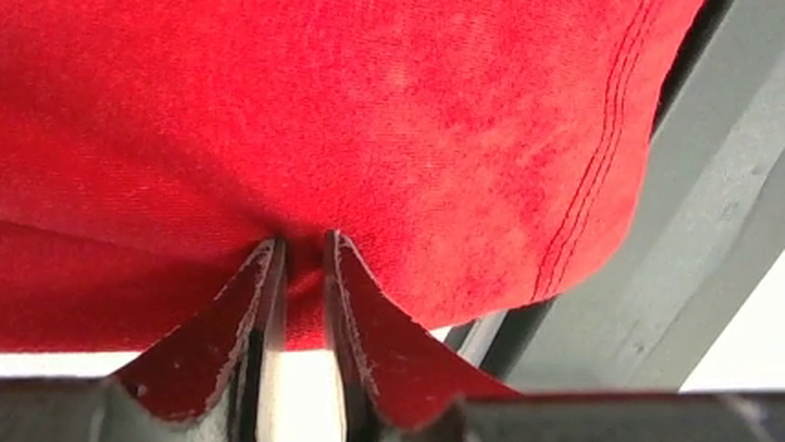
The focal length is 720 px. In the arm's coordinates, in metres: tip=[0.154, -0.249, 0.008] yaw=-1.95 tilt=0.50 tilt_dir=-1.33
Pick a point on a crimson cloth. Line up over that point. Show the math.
Crimson cloth: pixel (90, 6)
Going straight down, the gripper lands at: (299, 254)
Error right in the image ≈ -0.033 m
Error up in the image ≈ 0.058 m
Image right, in the arm's axes = (cos(yaw), sin(yaw)) = (cos(-1.95), sin(-1.95)) = (-0.370, -0.929)
Image up, in the arm's axes = (-sin(yaw), cos(yaw)) = (0.929, -0.370)
Move = error right × image right + error up × image up = -0.033 × (-0.370, -0.929) + 0.058 × (0.929, -0.370) = (0.066, 0.009) m
New position = tip + move = (0.154, -0.249) + (0.066, 0.009) = (0.220, -0.240) m
Length of the move = √(0.066² + 0.009²) = 0.067 m
Lined up before the move (within 0.02 m)? 0.067 ≥ 0.02, so no
